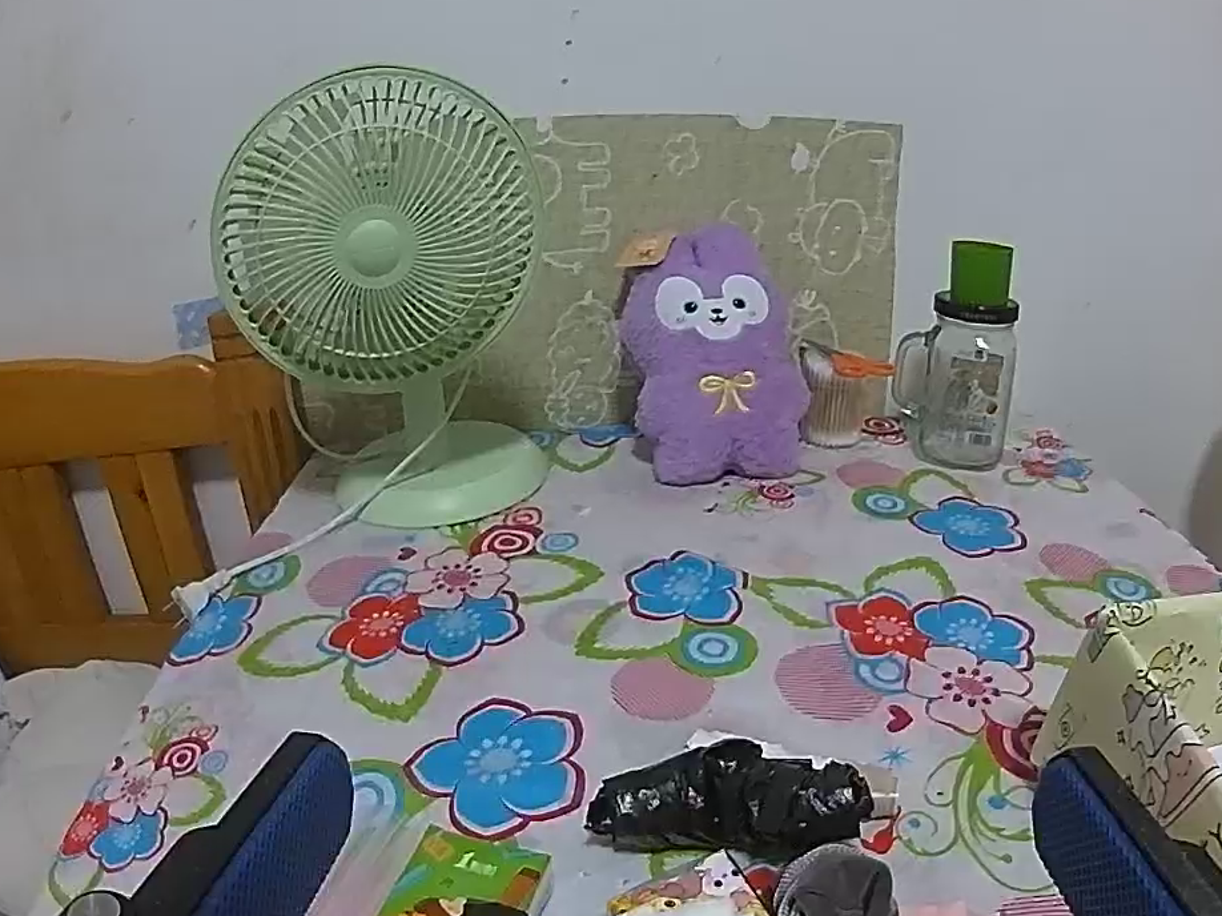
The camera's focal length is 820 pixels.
**Suppose the purple plush toy stays put and the green fan is blown away from it. Would the green fan drift to the right in the photo?**
no

**Picture this frame reflected across its vertical center line. On which side of the green fan, left or right, does the purple plush toy land?**
left

